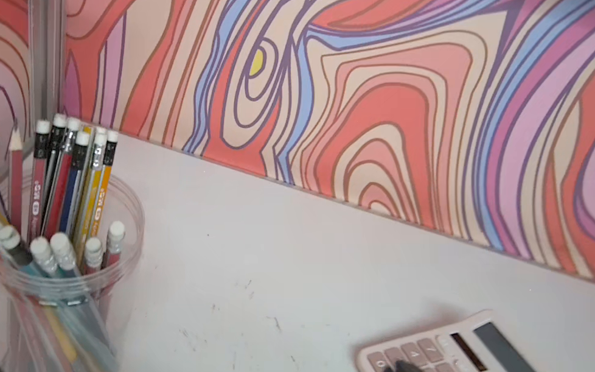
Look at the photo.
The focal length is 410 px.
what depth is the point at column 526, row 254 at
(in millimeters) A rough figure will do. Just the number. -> 664
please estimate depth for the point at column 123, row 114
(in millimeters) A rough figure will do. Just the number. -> 525
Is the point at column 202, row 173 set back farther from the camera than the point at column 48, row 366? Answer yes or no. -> Yes
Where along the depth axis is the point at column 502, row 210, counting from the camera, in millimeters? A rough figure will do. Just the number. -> 629
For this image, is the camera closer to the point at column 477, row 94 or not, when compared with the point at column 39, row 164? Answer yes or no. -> No
